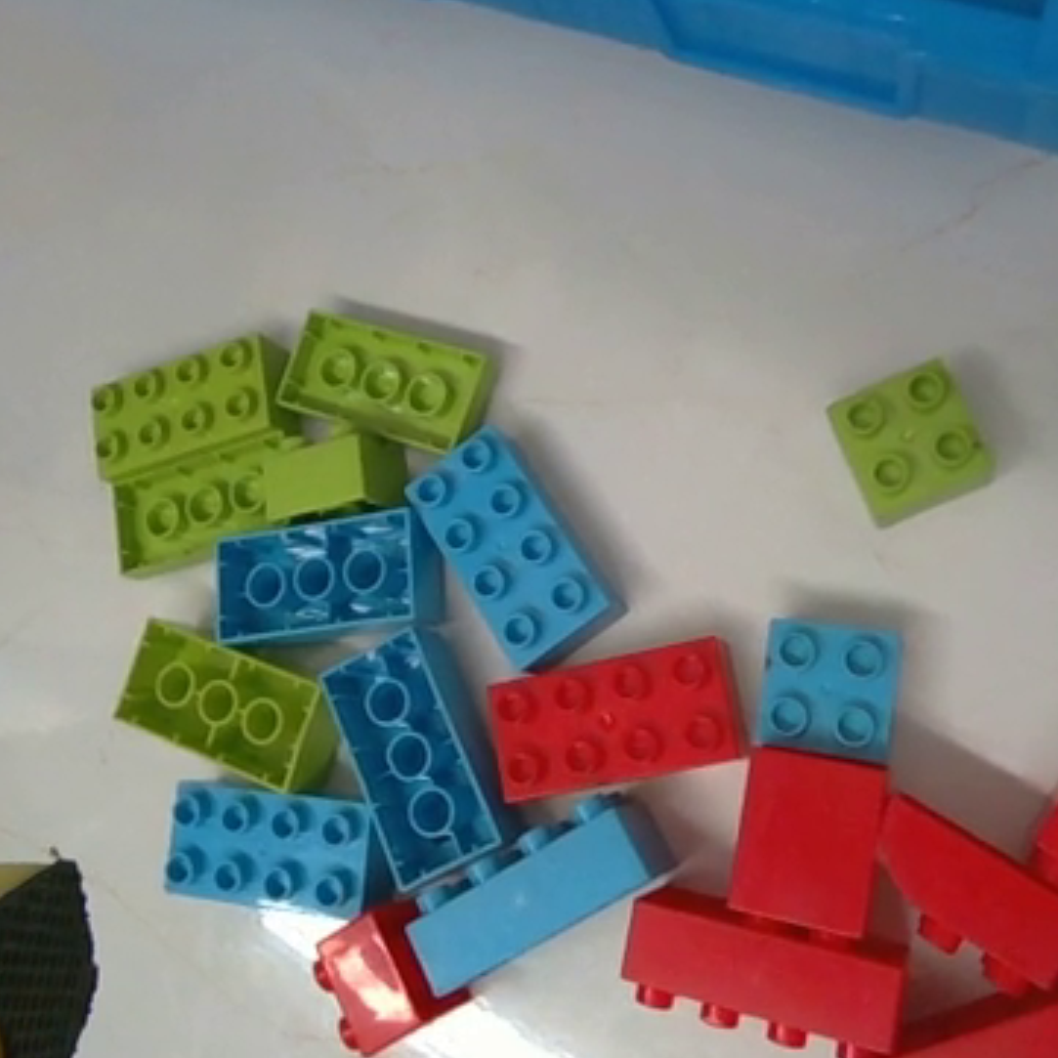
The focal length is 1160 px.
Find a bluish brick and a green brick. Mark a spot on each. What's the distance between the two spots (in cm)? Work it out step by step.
Bluish brick: at (537, 593), depth ≈ 31.1 cm
Green brick: at (909, 441), depth ≈ 28.7 cm
Difference in the image plane ≈ 10.1 cm
Depth difference = 31.1 − 28.7 = 2.4 cm
Straight-line distance = √(difference in the image plane² + depth difference²) = √(10.1² + 2.4²) = 10.4 cm
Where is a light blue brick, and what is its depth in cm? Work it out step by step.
Position in the image: (830, 675)
Edge pixels: (762, 680), (896, 699)
Apparent size = √((896 − 762)² + (699 − 680)²) = 135 px
Physical size ≈ 3.2 cm
Depth = focal length × physical size ÷ apparent size = 1160 × 3.2 ÷ 135 = 27.5 cm
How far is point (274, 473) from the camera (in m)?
0.329
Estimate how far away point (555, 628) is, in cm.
30.7
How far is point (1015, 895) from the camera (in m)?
0.250
